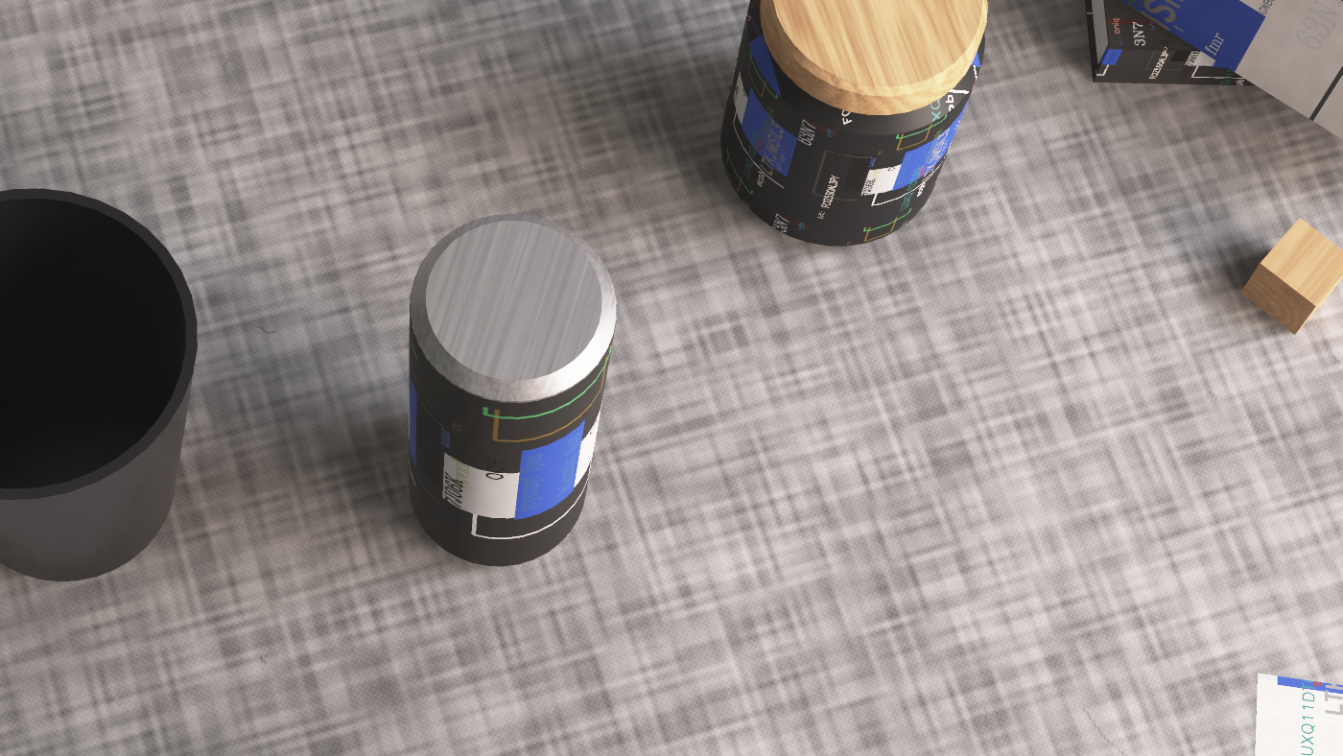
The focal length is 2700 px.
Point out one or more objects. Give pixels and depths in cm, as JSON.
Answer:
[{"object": "can", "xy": [506, 386], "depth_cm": 68.0}]

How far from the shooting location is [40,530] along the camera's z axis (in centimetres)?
72.2

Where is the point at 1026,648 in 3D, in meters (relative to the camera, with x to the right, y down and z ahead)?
(0.106, 0.081, 0.806)

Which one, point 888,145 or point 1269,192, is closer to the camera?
point 888,145

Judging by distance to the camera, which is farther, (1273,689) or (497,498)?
(1273,689)

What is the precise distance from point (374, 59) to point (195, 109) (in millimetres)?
59

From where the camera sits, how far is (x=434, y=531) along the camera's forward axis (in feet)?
2.591

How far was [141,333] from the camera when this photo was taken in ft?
2.503

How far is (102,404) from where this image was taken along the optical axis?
0.805 metres

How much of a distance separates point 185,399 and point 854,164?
0.212 meters

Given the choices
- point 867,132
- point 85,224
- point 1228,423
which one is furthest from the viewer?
point 1228,423

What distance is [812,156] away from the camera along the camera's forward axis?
798 millimetres

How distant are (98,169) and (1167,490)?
346mm

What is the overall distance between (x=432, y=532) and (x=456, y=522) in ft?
0.079

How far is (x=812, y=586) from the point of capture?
80.7cm

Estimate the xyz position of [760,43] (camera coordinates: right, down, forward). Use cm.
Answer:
(2.6, -9.7, 78.6)

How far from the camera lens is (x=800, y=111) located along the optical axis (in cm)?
78.1

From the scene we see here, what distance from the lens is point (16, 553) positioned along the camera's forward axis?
753mm
